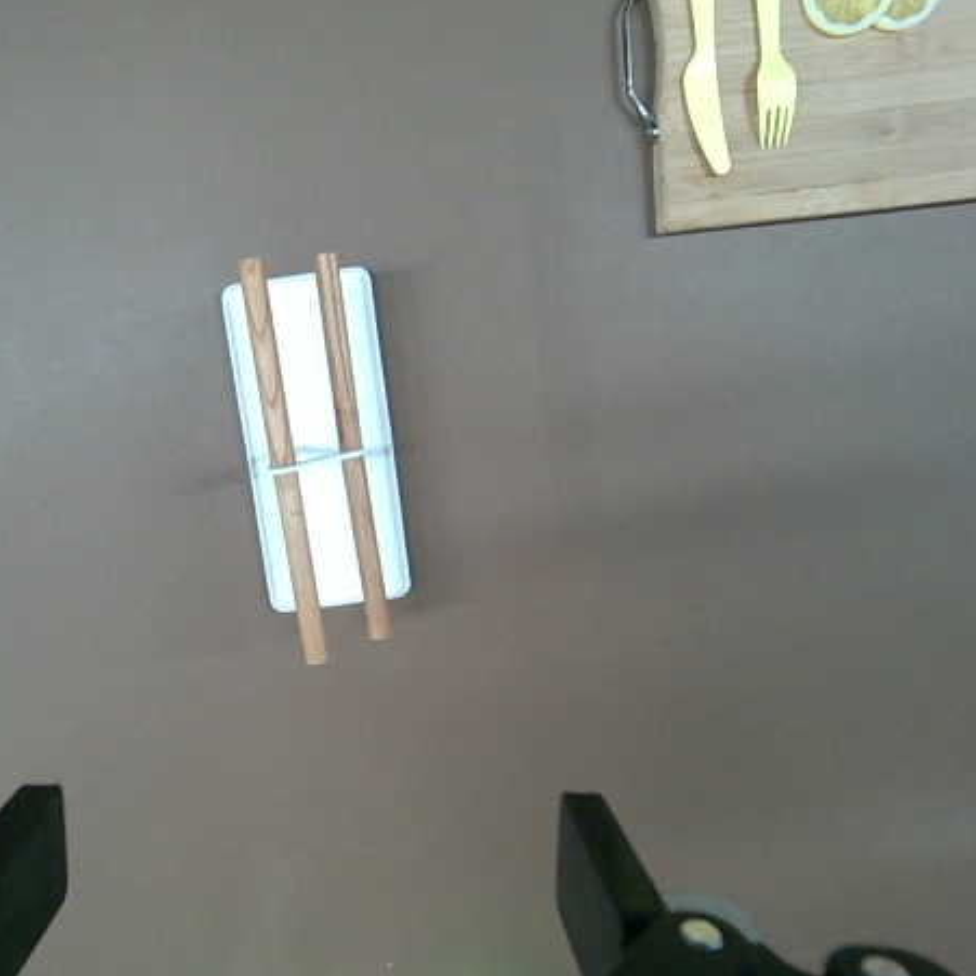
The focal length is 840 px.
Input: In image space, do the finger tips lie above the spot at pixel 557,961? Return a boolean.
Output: true
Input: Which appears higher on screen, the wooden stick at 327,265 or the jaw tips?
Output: the wooden stick at 327,265
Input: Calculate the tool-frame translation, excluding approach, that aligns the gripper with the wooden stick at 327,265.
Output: left: 0.5 inches / up: 7.2 inches
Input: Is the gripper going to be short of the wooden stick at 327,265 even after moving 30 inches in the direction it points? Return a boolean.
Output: false
